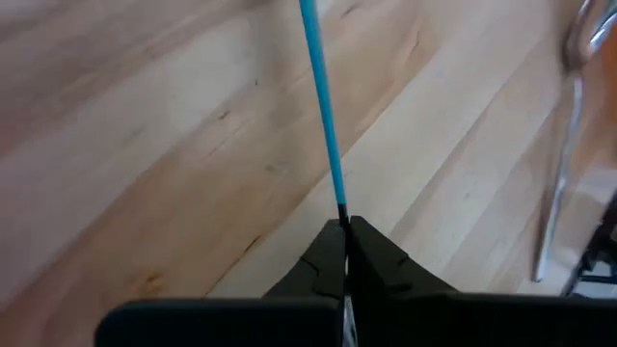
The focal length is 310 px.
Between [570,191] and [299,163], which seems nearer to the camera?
[299,163]

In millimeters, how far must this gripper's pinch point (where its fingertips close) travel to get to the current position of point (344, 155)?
28

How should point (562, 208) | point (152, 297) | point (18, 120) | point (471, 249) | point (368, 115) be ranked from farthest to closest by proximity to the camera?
1. point (562, 208)
2. point (471, 249)
3. point (368, 115)
4. point (152, 297)
5. point (18, 120)

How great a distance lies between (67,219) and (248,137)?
0.167 ft

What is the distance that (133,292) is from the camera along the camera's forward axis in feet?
0.287

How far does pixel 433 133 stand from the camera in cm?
13.8

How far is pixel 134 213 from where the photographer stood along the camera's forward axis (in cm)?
8.4

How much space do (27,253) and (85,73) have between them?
1.78 inches

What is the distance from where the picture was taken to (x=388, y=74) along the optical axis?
11.9 centimetres

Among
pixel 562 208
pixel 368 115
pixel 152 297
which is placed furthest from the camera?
pixel 562 208

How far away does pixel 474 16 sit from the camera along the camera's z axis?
139 millimetres

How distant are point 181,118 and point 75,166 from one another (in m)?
0.028

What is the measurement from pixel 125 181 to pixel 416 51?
0.371ft

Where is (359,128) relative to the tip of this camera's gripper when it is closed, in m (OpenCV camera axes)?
(0.008, -0.037, 0.007)

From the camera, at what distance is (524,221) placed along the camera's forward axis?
0.635ft

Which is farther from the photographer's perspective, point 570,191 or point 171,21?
point 570,191

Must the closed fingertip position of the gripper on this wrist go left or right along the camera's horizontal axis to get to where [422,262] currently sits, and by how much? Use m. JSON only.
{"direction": "right", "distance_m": 0.043}

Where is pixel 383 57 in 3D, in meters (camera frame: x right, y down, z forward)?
(0.027, -0.045, 0.117)

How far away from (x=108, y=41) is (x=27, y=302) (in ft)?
0.218

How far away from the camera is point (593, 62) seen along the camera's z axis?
205 mm

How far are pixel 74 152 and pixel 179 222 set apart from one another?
3.1 centimetres

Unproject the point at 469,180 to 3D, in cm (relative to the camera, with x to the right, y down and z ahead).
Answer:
(8.0, 0.2, 15.7)

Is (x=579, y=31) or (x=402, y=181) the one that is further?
(x=579, y=31)

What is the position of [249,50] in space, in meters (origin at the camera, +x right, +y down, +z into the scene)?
(-0.018, -0.037, 0.091)

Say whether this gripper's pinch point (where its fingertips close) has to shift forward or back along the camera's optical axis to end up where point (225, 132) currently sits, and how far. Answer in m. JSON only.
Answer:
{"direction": "back", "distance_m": 0.017}

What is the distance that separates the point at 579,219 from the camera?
0.237m

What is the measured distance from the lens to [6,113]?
6.8cm
